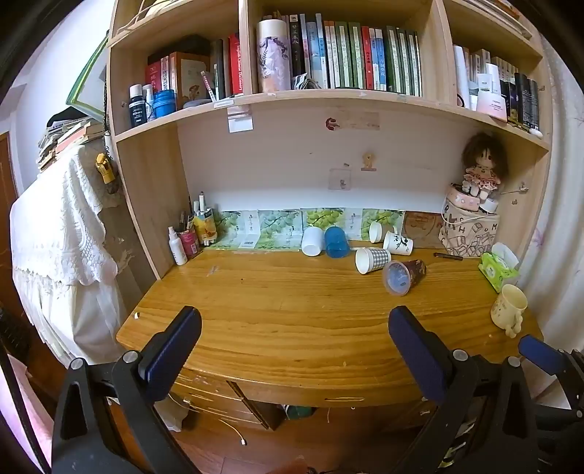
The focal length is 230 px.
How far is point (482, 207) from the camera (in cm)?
54.0
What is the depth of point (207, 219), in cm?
73.2
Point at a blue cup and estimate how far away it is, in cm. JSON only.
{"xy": [337, 247], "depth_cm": 66.3}
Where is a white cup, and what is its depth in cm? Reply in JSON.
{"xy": [368, 259], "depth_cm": 57.2}
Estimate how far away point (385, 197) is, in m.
0.694
